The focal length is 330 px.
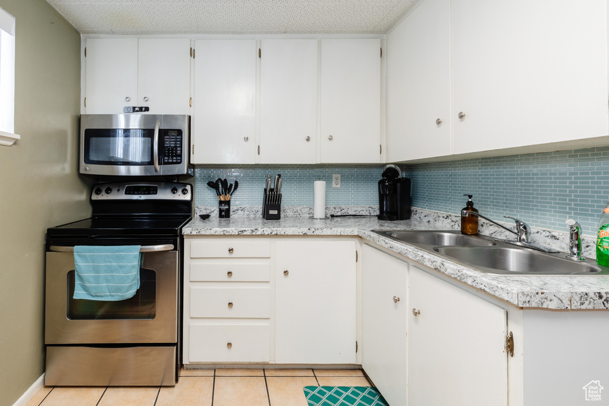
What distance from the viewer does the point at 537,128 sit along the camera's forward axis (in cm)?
107

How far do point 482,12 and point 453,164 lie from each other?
2.97 ft

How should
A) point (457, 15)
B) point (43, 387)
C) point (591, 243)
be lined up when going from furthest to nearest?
1. point (43, 387)
2. point (457, 15)
3. point (591, 243)

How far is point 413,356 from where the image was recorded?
134cm

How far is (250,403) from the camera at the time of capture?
66.5 inches

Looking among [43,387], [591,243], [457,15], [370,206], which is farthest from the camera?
[370,206]

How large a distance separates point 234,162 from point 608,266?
1.90 meters

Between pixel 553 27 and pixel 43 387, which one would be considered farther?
pixel 43 387

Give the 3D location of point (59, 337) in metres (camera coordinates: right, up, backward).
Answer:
(-1.31, -0.72, -1.78)

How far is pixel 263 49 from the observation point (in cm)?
220

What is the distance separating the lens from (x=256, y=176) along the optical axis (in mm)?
2527

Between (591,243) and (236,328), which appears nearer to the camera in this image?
(591,243)

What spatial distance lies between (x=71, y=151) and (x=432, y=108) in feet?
6.97

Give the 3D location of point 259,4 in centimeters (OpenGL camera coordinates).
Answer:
(-25, 110, -186)

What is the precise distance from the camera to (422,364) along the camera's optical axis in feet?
4.16

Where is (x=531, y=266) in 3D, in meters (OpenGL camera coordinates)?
(0.88, -0.25, -1.29)

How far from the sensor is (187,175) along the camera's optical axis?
2277 millimetres

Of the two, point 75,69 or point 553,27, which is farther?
point 75,69

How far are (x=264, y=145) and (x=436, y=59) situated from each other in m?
1.13

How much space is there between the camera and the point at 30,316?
1.70m

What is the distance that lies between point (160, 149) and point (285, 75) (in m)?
0.94

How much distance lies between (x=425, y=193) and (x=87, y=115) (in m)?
2.26

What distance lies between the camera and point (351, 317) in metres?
1.96
